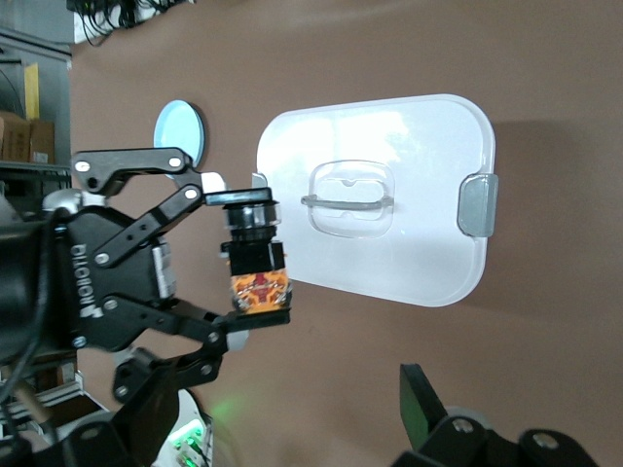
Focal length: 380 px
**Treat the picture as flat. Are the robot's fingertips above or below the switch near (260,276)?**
In the picture, the robot's fingertips are below the switch near (260,276).

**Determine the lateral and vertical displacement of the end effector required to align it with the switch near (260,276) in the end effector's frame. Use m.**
You'd move 0.020 m left and 0.028 m up.

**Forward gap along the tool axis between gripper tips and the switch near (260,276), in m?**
0.063 m more.

